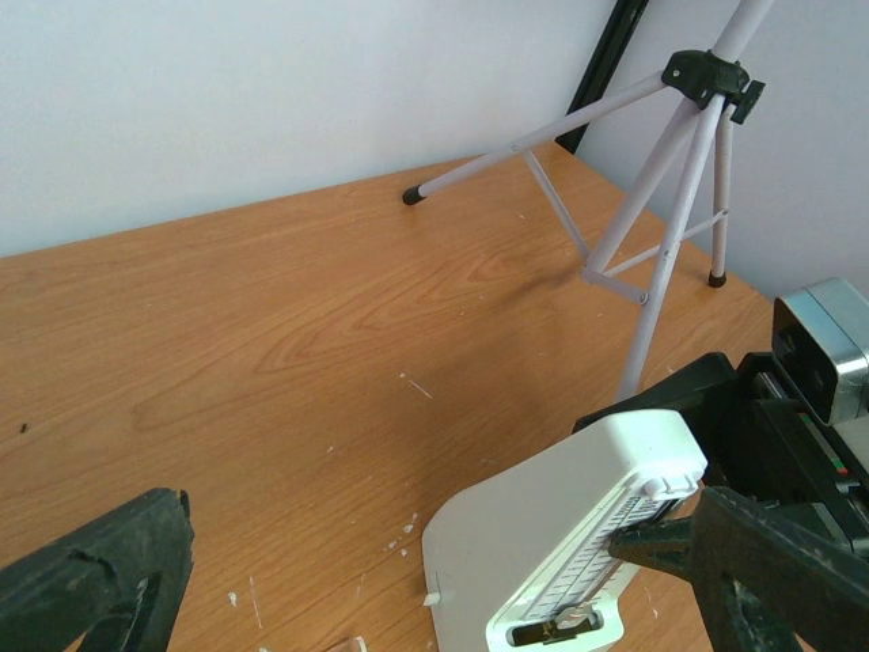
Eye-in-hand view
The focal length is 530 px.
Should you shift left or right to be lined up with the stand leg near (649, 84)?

right

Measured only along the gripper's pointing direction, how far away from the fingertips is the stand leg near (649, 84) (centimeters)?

around 38.5 cm

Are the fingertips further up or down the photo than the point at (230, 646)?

up

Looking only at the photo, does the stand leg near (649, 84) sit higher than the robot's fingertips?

yes

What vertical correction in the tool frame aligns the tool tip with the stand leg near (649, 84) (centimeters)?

up: 7.1 cm

